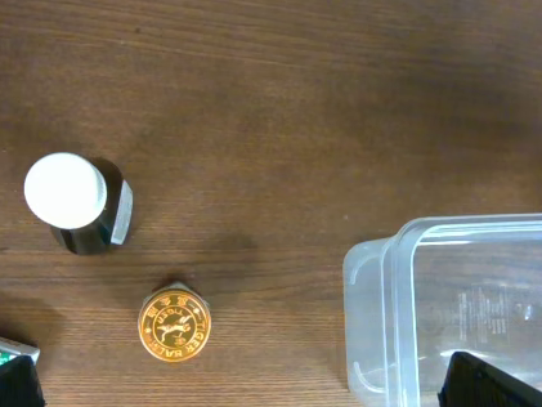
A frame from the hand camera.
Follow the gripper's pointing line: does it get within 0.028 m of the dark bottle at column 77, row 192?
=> nope
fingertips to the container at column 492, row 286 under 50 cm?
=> yep
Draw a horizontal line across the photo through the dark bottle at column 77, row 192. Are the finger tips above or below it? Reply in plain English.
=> The finger tips appear below the dark bottle at column 77, row 192 in the photo.
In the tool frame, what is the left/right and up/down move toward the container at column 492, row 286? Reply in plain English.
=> The sideways and vertical offset from the gripper's axis to the container at column 492, row 286 is 7.5 in right and 4.2 in down.
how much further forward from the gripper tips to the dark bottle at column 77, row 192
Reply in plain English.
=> Ignoring sideways offset, the dark bottle at column 77, row 192 is ahead of the fingertips along the gripper's axis by 3.4 in.
